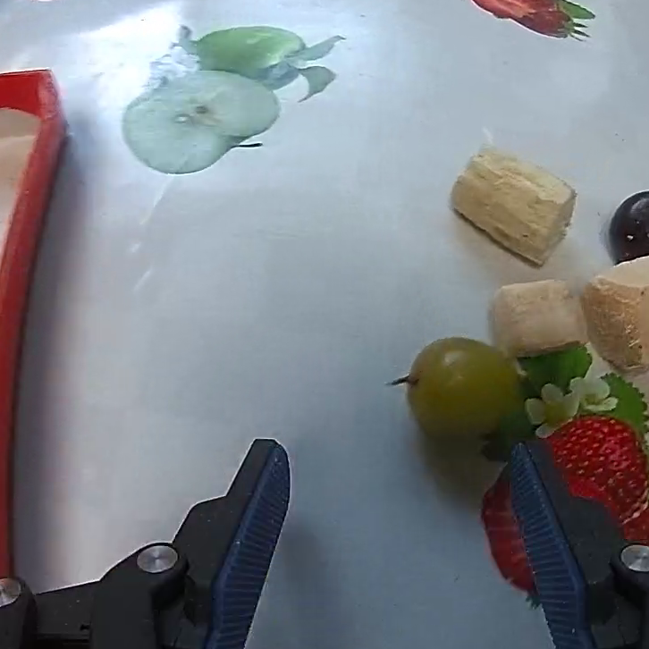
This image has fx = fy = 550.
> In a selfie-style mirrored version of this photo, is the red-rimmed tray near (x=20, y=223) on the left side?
no
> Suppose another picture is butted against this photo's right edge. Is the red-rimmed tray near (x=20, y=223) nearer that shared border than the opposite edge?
no
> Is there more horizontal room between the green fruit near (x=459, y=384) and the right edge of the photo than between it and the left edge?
no
